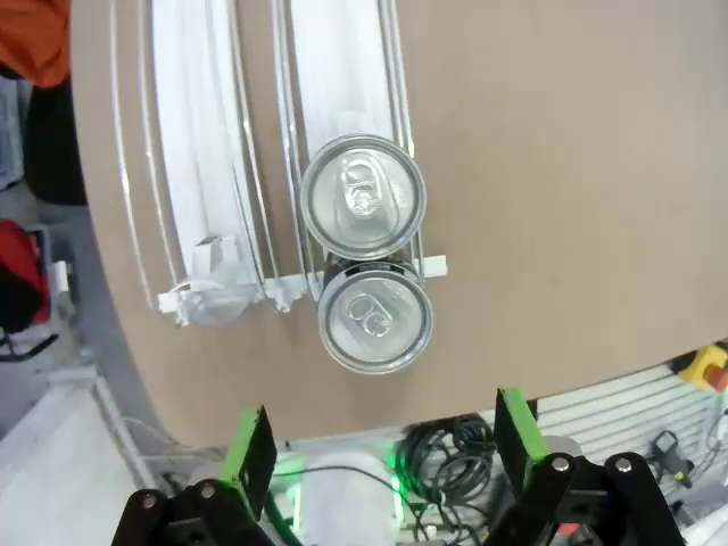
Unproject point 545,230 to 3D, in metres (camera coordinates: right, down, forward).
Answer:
(0.157, -0.043, 0.334)

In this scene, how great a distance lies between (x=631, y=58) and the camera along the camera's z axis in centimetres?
28.4

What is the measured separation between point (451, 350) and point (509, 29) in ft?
0.936

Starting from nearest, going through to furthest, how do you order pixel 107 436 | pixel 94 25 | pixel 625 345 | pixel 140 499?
pixel 140 499 < pixel 94 25 < pixel 625 345 < pixel 107 436

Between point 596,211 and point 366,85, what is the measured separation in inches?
8.95

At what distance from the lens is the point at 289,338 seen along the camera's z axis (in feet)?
1.175

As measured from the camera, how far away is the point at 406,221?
178 millimetres

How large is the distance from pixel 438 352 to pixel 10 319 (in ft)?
4.545

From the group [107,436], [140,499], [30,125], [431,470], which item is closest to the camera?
[140,499]

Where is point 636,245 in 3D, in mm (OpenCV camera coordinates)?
(264, -34, 341)

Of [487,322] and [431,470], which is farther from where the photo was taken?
[431,470]

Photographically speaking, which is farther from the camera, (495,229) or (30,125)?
(30,125)

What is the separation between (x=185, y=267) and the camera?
32.6 centimetres

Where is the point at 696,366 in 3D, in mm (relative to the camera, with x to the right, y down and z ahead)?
(525, 138, 494)

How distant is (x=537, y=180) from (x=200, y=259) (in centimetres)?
27.3

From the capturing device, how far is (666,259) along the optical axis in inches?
13.67

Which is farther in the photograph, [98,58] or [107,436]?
[107,436]

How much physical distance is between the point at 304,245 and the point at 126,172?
0.550 feet

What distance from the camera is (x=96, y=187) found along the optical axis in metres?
0.305

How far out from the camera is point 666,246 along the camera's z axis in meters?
0.342

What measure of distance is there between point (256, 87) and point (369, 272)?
0.194 metres

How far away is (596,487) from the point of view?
0.086m

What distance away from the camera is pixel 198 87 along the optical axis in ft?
0.913
